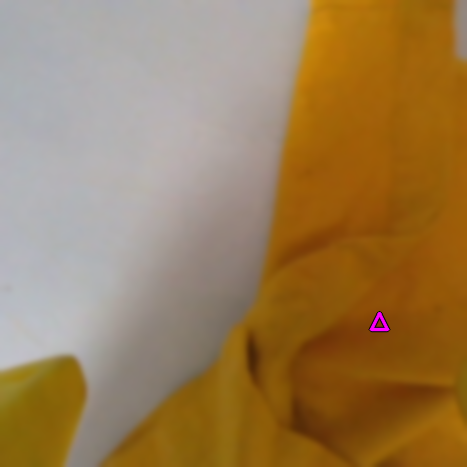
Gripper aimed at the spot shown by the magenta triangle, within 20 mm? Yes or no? no
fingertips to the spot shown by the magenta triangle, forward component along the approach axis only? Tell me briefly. Close to 51 mm.
